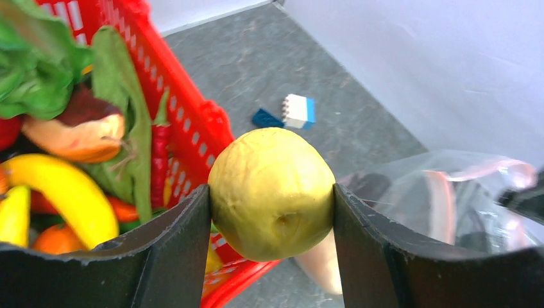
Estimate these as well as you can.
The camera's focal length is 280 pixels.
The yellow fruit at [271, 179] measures 5.9 cm across.
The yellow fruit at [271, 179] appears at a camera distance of 12.0 cm.
